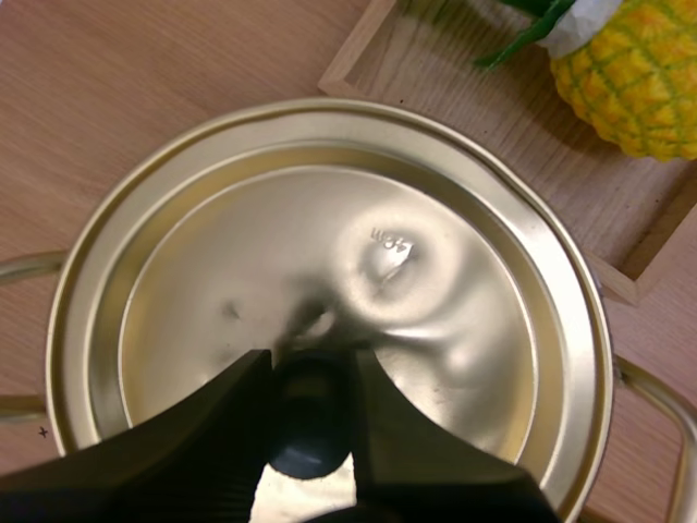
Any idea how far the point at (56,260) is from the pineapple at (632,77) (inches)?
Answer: 7.3in
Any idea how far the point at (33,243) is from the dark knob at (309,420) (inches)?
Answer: 7.0in
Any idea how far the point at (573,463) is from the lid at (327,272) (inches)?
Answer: 3.6in
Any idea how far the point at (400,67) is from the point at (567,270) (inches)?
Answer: 4.5in
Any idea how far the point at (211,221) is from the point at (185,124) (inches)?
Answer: 3.5in
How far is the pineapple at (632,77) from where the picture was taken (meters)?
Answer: 0.134m
